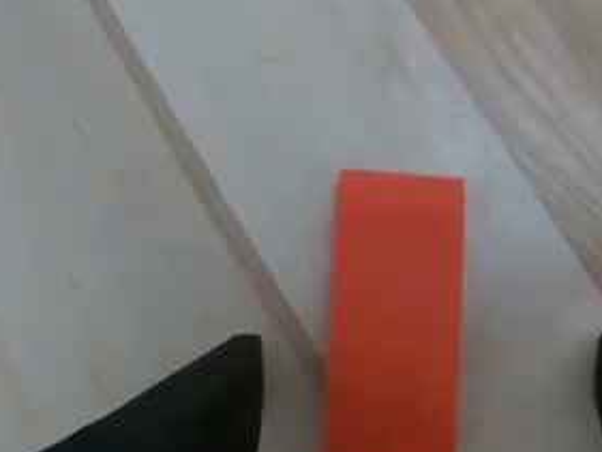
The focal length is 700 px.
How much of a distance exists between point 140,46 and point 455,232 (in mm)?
58

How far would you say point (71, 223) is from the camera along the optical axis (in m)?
0.113

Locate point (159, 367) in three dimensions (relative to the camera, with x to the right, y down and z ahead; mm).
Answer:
(-21, 22, 108)

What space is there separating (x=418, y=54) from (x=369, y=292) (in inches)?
1.54

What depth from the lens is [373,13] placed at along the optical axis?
11.3 centimetres

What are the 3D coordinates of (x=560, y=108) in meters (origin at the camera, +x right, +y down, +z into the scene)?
(0.041, -0.019, 0.108)

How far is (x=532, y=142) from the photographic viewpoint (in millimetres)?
107

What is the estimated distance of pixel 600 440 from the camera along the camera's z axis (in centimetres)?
10.0

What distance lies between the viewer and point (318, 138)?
111 mm

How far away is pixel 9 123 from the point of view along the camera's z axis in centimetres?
11.6

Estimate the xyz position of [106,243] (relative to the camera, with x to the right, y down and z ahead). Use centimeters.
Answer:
(-3.0, 0.3, 11.2)

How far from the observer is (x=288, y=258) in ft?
0.357

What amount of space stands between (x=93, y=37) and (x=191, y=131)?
23 mm

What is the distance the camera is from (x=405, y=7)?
0.112m

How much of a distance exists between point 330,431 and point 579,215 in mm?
50

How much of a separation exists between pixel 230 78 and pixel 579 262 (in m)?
0.062

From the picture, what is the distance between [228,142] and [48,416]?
0.165ft

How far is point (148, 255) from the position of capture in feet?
0.364
